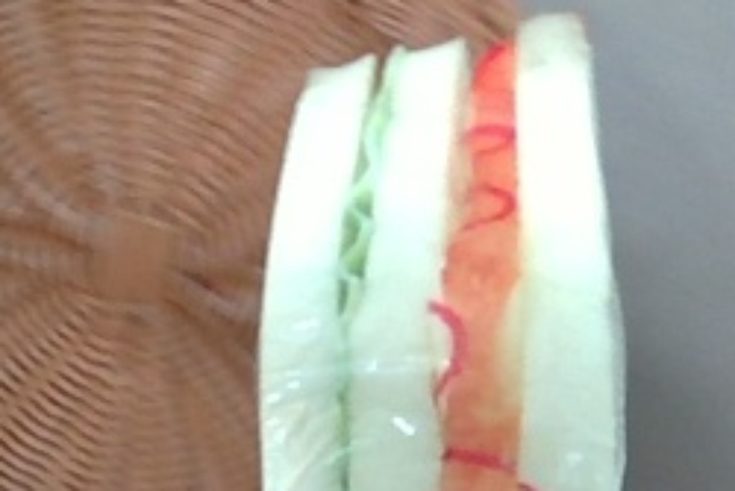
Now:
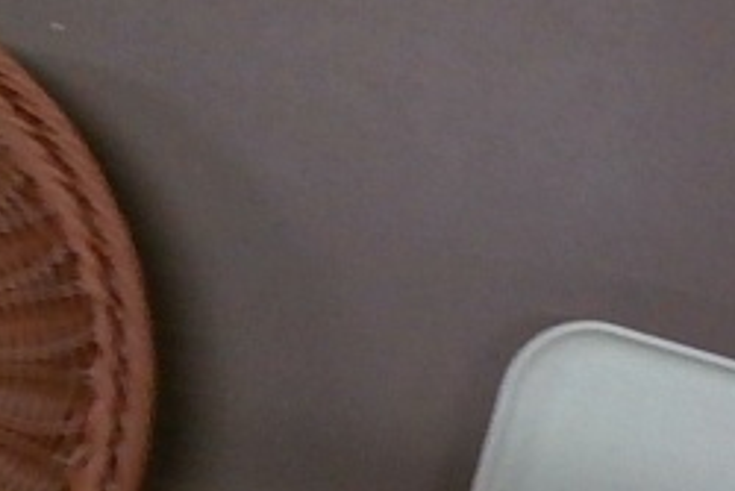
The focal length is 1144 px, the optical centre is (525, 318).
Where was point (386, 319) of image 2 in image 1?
out of view
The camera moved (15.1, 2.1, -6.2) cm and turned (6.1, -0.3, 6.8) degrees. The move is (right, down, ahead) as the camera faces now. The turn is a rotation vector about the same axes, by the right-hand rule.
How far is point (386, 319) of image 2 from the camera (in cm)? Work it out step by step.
In image 1: out of view, so can't triangulate
Depth ≈ 44.7 cm
